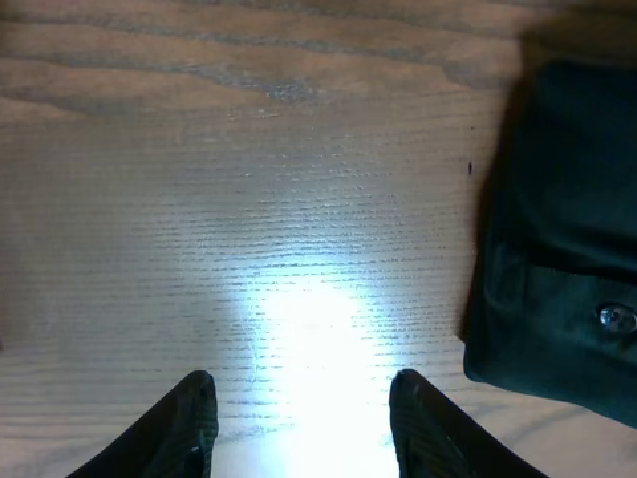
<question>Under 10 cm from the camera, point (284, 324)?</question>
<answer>no</answer>
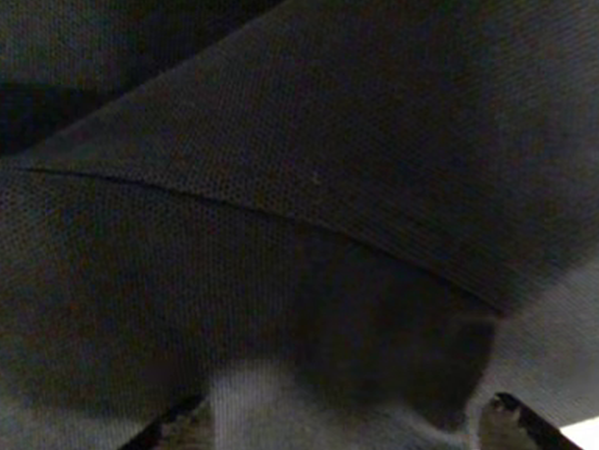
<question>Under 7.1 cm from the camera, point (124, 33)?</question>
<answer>no</answer>
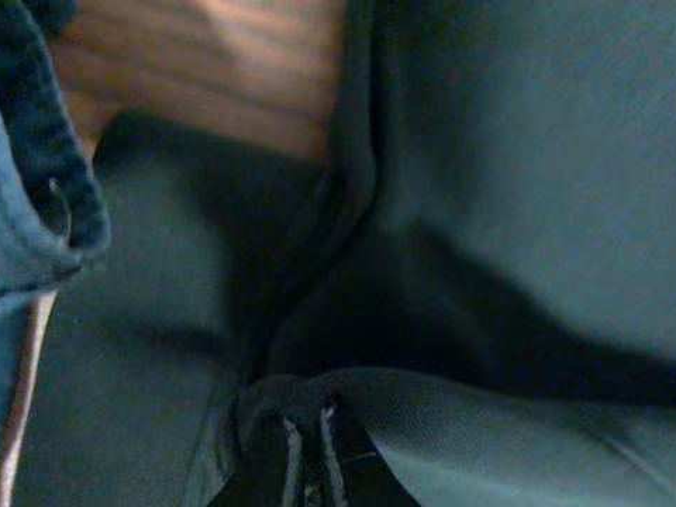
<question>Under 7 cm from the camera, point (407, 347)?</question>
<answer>no</answer>
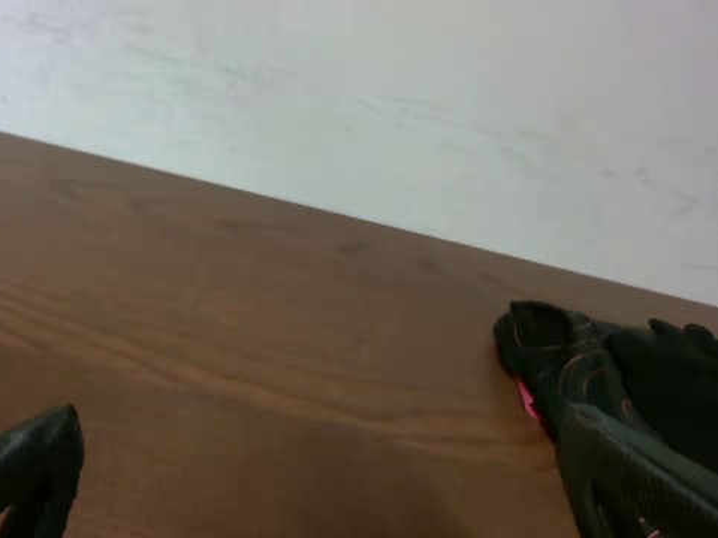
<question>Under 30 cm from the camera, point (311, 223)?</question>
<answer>no</answer>
